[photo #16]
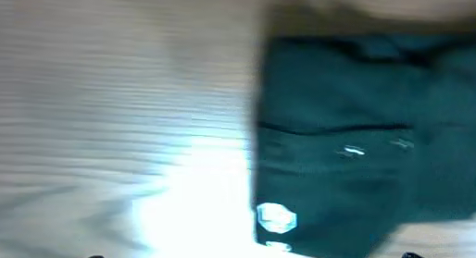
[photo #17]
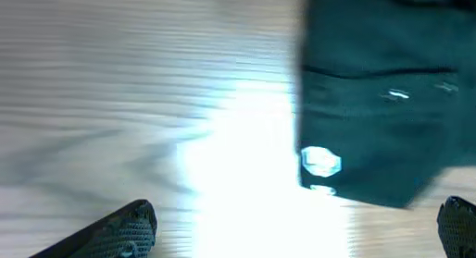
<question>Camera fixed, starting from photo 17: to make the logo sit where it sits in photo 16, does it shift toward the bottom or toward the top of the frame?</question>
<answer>toward the bottom</answer>
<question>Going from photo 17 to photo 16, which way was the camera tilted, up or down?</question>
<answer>up</answer>
